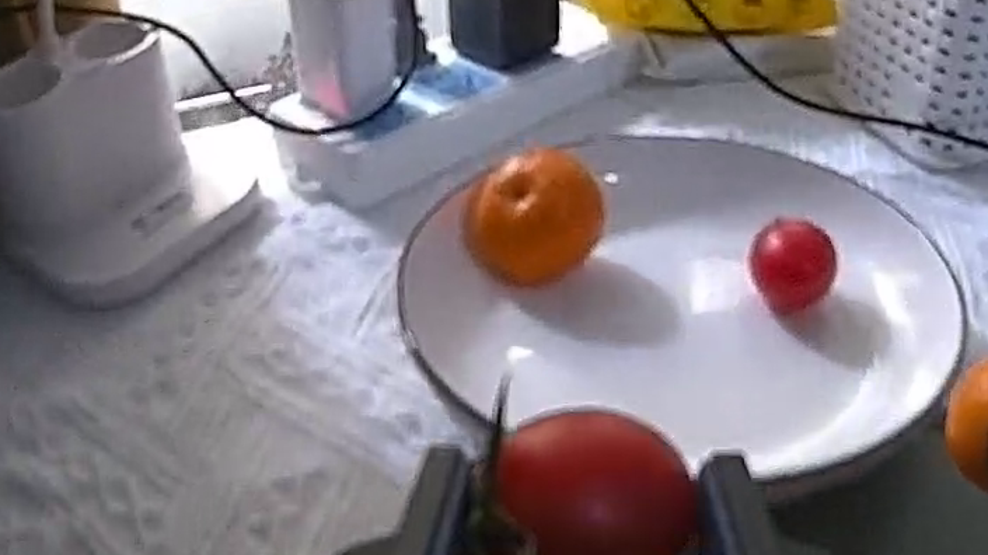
**Question:** The white plate at (666,337) sits toward which compass direction, east or west, if this photo was taken with the camera level and looking south?
**Answer:** West.

**Question:** Viewed in portrait after an anticlockwise quarter-turn, does the white plate at (666,337) lie toward the bottom or top?
**Answer:** Top.

